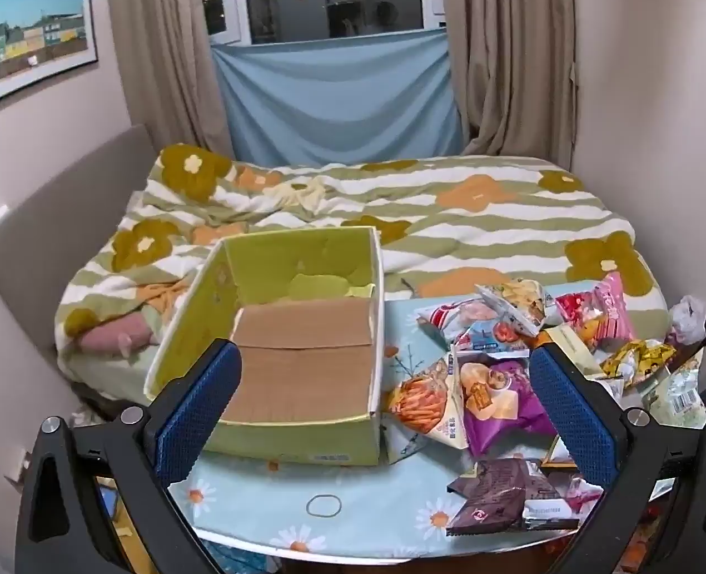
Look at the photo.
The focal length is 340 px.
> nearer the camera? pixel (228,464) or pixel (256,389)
pixel (228,464)
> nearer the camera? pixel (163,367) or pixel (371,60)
pixel (163,367)
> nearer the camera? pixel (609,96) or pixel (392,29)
pixel (609,96)
